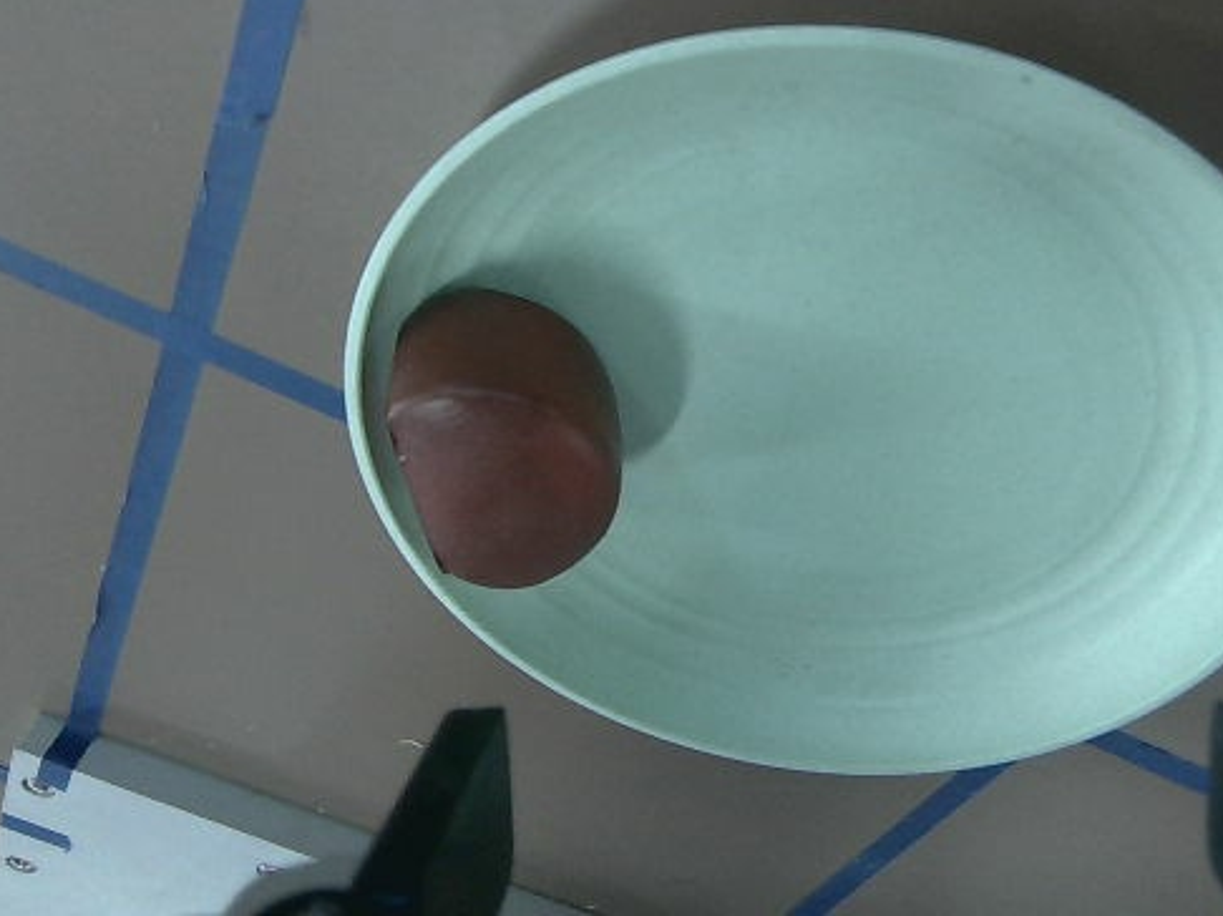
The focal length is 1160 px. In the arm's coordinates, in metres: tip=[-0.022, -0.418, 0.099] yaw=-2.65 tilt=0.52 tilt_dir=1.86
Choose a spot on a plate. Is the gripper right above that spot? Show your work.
Plate: pixel (975, 373)
Spot straight below the gripper: (873, 318)
Gap right in the image ≈ 0.022 m
Gap up in the image ≈ -0.013 m
Image right, in the arm's axes = (cos(yaw), sin(yaw)) = (cos(-2.65), sin(-2.65)) = (-0.882, -0.472)
Image up, in the arm's axes = (-sin(yaw), cos(yaw)) = (0.472, -0.882)
Move = gap right · image right + gap up · image up = 0.022 · (-0.882, -0.472) + (-0.013) · (0.472, -0.882) = (-0.026, 0.001) m
Goal = tip + move = (-0.022, -0.418) + (-0.026, 0.001) = (-0.048, -0.417) m
Length of the move = √((-0.026)² + 0.001²) = 0.026 m
Lined up (within 0.02 m)? 0.026 ≥ 0.02, so no
